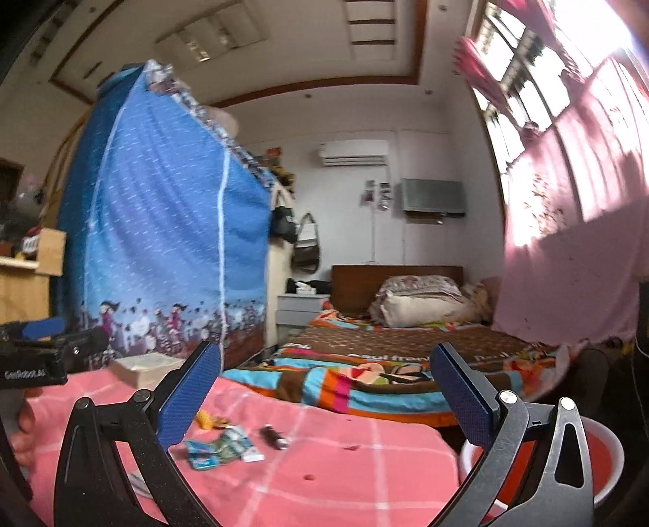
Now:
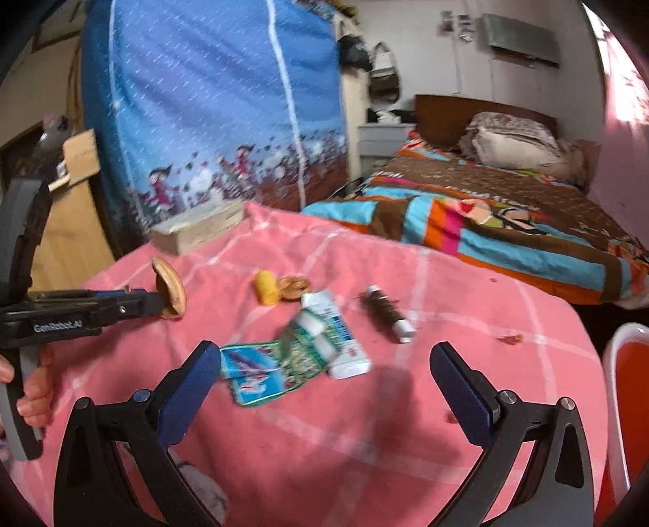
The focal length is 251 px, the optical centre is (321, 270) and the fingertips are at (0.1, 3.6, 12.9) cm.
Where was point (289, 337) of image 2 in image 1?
[221, 440]
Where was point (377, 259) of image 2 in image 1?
[271, 411]
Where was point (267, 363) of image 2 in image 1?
[210, 450]
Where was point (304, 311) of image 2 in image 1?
[228, 429]
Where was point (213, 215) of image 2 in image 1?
[162, 366]
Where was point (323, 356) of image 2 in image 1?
[239, 451]
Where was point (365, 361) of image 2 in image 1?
[261, 455]
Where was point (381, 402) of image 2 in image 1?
[268, 470]
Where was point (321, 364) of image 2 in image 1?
[237, 454]
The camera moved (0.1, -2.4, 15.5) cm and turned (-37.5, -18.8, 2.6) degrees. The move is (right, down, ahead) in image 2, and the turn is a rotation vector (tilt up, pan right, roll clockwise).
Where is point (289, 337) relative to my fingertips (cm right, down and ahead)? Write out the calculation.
Same point in image 1: (221, 440)
Lens distortion: too large to triangulate
Estimated depth ≈ 13.4 cm
Right of the camera ≈ -1.8 cm
Down from the camera ≈ 3.7 cm
From the fingertips = (right, down, depth) − fingertips = (-1.8, 3.7, 13.4) − (0.1, 3.6, 12.9) = (-1.9, 0.1, 0.5) cm
Is that point where the fingertips would close? yes
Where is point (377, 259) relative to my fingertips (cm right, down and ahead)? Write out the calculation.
Same point in image 1: (271, 411)
Lens distortion: too large to triangulate
Estimated depth ≈ 23.1 cm
Right of the camera = (x − centre x) × depth ÷ focal length = (377 − 321) × 23.1 ÷ 251 = 5.2 cm
Down from the camera = (y − centre y) × depth ÷ focal length = (259 − 270) × 23.1 ÷ 251 = -1.0 cm
From the fingertips = (right, down, depth) − fingertips = (5.2, -1.0, 23.1) − (0.1, 3.6, 12.9) = (5.1, -4.6, 10.2) cm
Is that point where the fingertips would close? no
